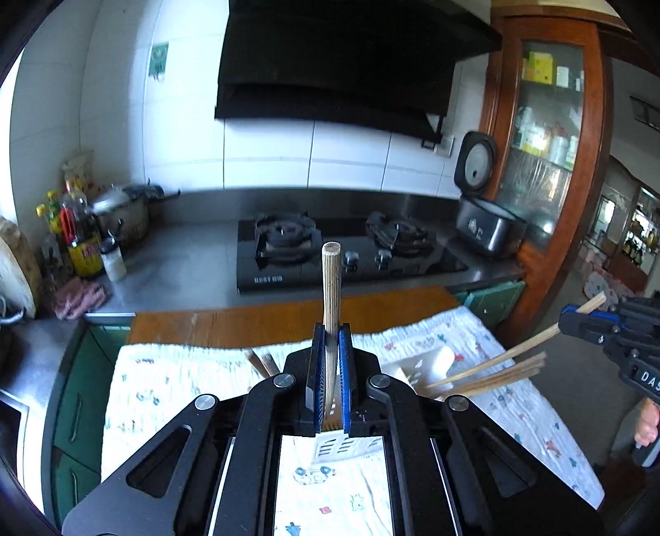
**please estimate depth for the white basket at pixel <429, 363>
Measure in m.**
0.293

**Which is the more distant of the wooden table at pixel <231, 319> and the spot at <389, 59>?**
spot at <389, 59>

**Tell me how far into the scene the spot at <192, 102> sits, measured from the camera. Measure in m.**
0.649

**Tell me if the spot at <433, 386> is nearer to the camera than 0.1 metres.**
nope

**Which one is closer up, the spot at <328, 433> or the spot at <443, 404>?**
spot at <443, 404>

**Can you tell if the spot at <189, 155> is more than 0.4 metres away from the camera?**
yep

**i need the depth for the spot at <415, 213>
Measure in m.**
1.163

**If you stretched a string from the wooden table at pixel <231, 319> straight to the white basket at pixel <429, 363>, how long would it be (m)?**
0.377

